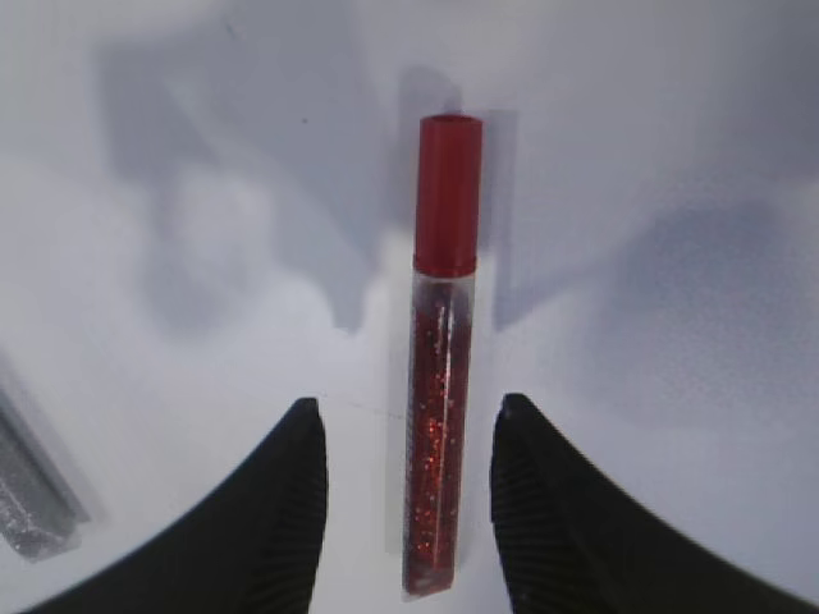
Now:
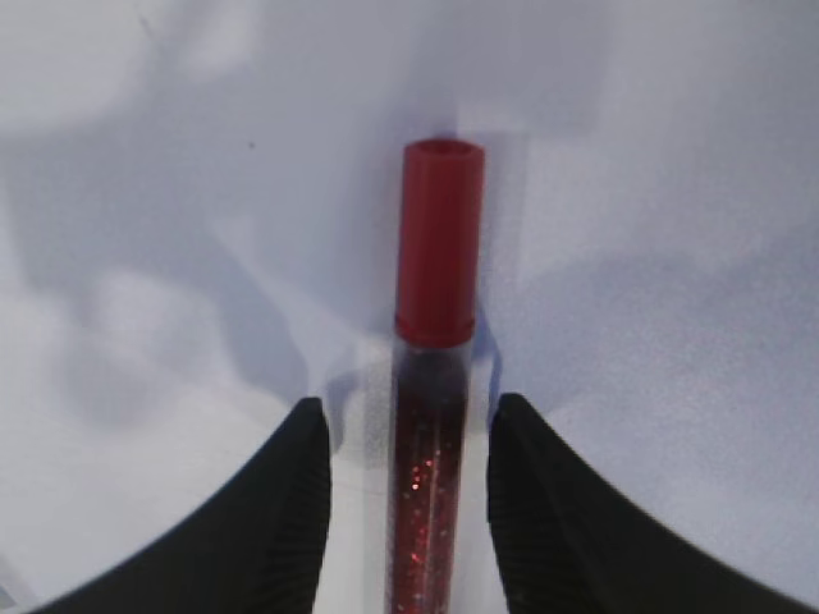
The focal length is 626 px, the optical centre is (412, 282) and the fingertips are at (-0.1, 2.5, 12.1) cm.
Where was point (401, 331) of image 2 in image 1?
[418, 265]
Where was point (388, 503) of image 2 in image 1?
[407, 416]
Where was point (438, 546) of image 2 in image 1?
[449, 453]
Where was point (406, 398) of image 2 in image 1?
[422, 321]
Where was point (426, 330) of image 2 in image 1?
[439, 265]
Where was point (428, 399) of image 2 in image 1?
[440, 323]
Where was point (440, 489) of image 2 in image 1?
[451, 402]
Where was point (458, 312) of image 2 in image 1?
[464, 251]
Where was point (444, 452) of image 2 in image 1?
[454, 369]
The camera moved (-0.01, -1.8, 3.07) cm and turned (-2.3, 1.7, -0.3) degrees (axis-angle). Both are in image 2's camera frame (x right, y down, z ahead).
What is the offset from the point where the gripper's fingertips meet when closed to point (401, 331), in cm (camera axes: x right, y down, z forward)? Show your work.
Same point in image 1: (418, 265)
Lens distortion: small
Without the rotation = (418, 265) rotated by (2.3, -1.7, 0.3) degrees = (400, 240)
Shift in y = 240 − 331 = -91 px
Pixels from centre = 240 − 282 = -42 px
Depth = (focal length × move down − pixels from centre × move ahead) / shift = (626 × (-1.8) − (-42) × 3.07) / (-91) = (-1126.8 − (-128.94)) / (-91) = -997.86 / (-91) = 11.0 cm
Right of the camera = (x − centre x) × depth / focal length = (401 − 412) × 11.0 / 626 = -0.2 cm
Down from the camera = (y − centre y) × depth / focal length = (331 − 282) × 11.0 / 626 = 0.9 cm
Offset = (right, down, depth) − fingertips = (-0.2, 0.9, 11.0) − (-0.1, 2.5, 12.1) = (-0.1, -1.6, -1.1) cm
Between the fingers? no
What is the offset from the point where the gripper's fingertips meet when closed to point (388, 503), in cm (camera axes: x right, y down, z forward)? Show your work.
Same point in image 1: (407, 416)
Lens distortion: small
Without the rotation = (407, 416) rotated by (2.3, -1.7, 0.3) degrees = (388, 390)
Shift in y = 390 − 503 = -113 px
Pixels from centre = 390 − 282 = 108 px
Depth = (focal length × move down − pixels from centre × move ahead) / shift = (626 × (-1.8) − 108 × 3.07) / (-113) = (-1126.8 − 331.56) / (-113) = -1458.36 / (-113) = 12.9 cm
Right of the camera = (x − centre x) × depth / focal length = (388 − 412) × 12.9 / 626 = -0.5 cm
Down from the camera = (y − centre y) × depth / focal length = (503 − 282) × 12.9 / 626 = 4.6 cm
Offset = (right, down, depth) − fingertips = (-0.5, 4.6, 12.9) − (-0.1, 2.5, 12.1) = (-0.4, 2.1, 0.8) cm
Between the fingers? no
